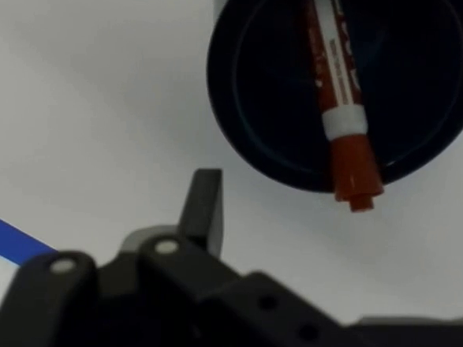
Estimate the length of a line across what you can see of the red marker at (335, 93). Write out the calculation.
Real size: about 1.6 cm
Edges: (318, 97), (358, 88)
Size in pixels = sqrt((358 - 318)^2 + (97 - 88)^2) = 41 px
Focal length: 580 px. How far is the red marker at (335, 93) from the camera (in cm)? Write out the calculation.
Depth = focal length * real size / size in pixels = 580 * 1.6 / 41 = 22.6 cm
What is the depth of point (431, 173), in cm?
34.2
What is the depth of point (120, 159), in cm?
32.0
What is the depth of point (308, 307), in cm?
9.1
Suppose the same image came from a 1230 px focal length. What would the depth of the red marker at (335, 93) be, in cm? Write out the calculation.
Depth = focal length * real size / size in pixels = 1230 * 1.6 / 41 = 48.0 cm
